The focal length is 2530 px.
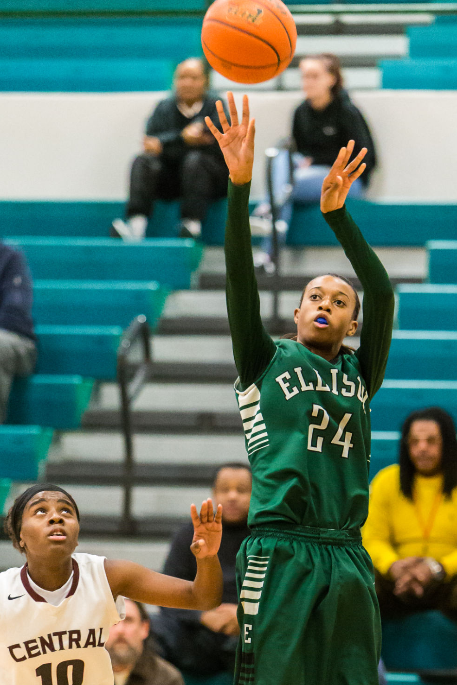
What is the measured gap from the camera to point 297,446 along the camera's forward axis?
620 centimetres

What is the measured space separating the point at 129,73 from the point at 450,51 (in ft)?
7.10

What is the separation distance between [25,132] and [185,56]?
4.37 ft

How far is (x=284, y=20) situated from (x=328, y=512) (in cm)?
248

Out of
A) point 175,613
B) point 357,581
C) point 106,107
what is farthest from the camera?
point 106,107

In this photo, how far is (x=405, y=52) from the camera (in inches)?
703

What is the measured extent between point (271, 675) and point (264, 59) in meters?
2.64

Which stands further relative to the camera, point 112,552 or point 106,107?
point 106,107

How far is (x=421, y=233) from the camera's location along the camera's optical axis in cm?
1484

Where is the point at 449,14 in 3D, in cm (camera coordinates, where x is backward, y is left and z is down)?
(-1533, -134, -198)

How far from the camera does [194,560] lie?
1003cm

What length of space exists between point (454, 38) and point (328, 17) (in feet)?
4.40

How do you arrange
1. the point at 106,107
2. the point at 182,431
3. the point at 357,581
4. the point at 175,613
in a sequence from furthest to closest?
the point at 106,107 > the point at 182,431 > the point at 175,613 > the point at 357,581

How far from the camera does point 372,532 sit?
10553mm

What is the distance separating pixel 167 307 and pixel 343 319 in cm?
799

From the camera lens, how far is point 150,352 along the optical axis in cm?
1356

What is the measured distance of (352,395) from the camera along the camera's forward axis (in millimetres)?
6454

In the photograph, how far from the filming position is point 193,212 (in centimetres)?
1469

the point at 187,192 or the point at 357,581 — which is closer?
the point at 357,581

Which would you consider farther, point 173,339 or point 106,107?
point 106,107

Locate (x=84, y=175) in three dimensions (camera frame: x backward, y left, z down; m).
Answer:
(-16.86, 0.96, -1.11)

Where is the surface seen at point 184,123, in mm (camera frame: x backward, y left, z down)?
(-15258, 263, -1322)

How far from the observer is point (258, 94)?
16.5 m
